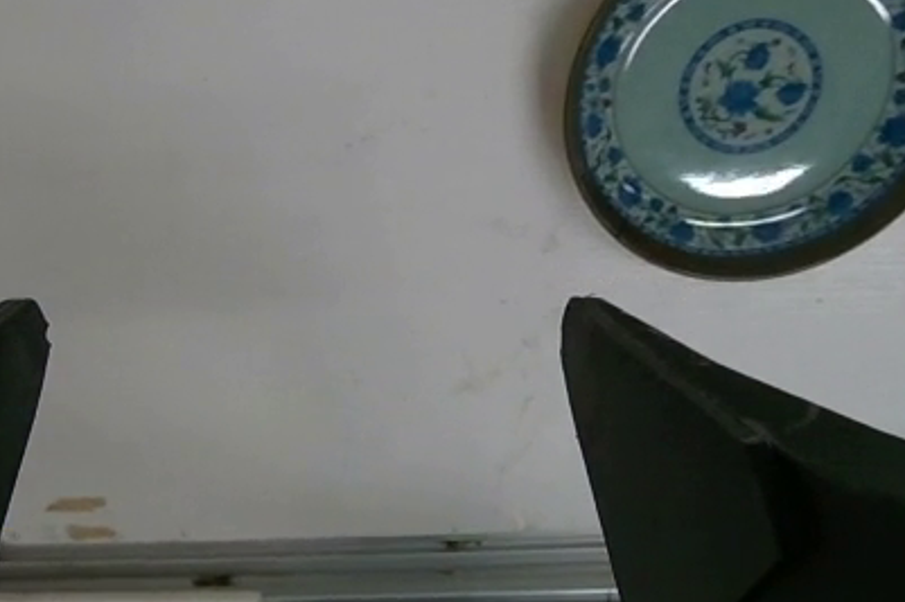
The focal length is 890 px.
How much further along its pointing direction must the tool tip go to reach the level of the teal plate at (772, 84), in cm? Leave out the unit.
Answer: 17.2
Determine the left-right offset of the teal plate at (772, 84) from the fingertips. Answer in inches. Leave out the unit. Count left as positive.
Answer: -7.0
